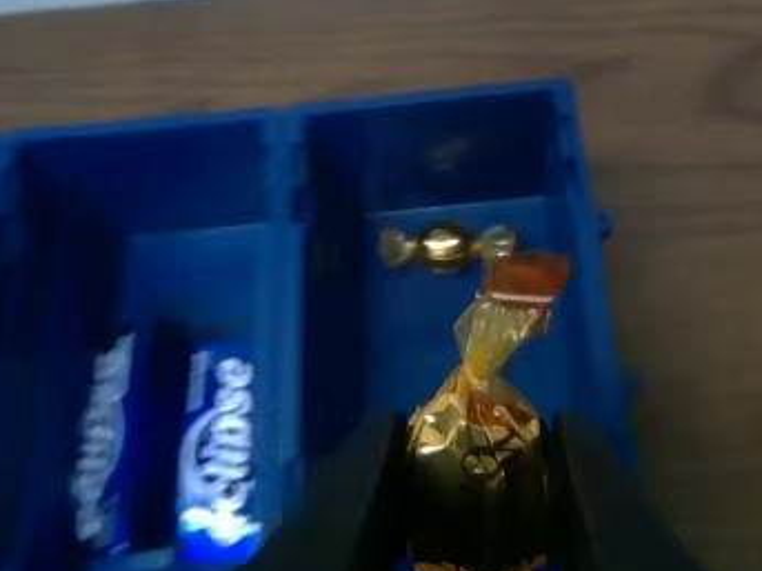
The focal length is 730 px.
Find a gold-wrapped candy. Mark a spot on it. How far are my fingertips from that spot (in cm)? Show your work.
Where the fingertips would meet: at (493, 412), depth ≈ 9.9 cm
Gold-wrapped candy: at (478, 463), depth ≈ 8.3 cm
Ahead = object depth - fingertip depth = 8.3 - 9.9 = -1.6 cm
Right of the fingertips ≈ -0.2 cm
Down from the fingertips ≈ 0.1 cm
Distance = √(ahead² + right² + down²) = √((-1.6)² + (-0.2)² + 0.1²) = 1.6 cm
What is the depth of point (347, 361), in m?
0.256
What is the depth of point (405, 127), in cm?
25.7
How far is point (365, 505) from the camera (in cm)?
6.7
